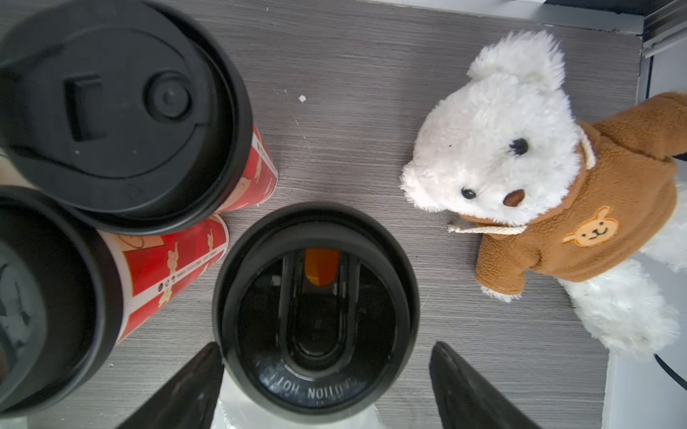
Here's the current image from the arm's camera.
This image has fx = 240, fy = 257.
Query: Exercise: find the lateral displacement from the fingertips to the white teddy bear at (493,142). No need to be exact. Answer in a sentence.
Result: The left/right displacement of the white teddy bear at (493,142) relative to the tool tip is 12 centimetres to the right.
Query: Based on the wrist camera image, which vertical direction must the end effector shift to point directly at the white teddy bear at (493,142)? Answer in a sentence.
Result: Seen from the hand camera, aiming at the white teddy bear at (493,142) calls for a shift up.
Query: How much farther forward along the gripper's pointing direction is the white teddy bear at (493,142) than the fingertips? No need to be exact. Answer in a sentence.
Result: The approach depth from the fingertips to the white teddy bear at (493,142) is about 12 centimetres.
